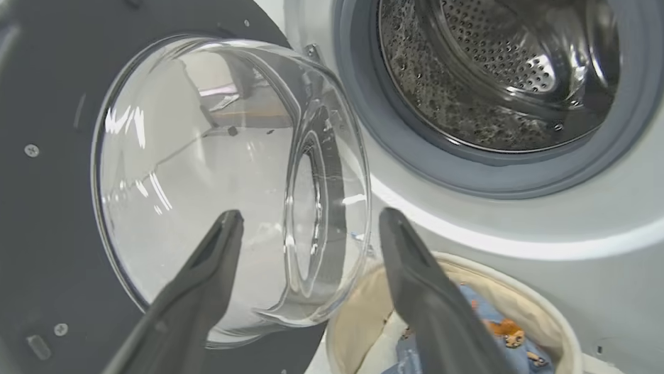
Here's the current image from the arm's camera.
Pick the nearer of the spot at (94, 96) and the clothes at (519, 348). Should be the spot at (94, 96).
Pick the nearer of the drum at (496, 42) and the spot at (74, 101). Should be the spot at (74, 101).
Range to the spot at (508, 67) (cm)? 70.4 centimetres or so.
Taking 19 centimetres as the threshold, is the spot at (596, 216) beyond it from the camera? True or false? true
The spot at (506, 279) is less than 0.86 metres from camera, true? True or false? true
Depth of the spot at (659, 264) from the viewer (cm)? The spot at (659, 264) sits about 34.6 centimetres away.
